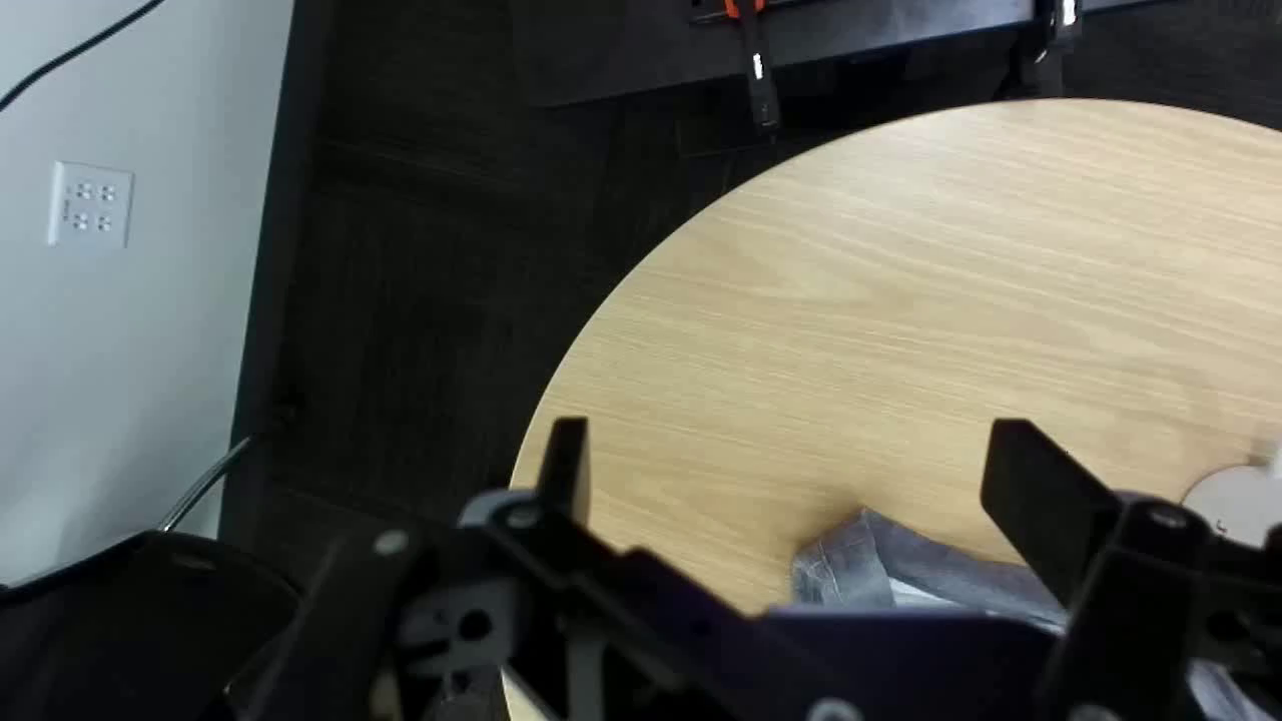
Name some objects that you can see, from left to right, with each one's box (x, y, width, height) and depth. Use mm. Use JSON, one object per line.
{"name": "white electrical outlet", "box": [47, 161, 86, 87], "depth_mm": 1157}
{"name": "gray fabric cloth", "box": [792, 510, 480, 211], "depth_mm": 589}
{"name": "white round disc", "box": [1183, 466, 99, 81], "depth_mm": 513}

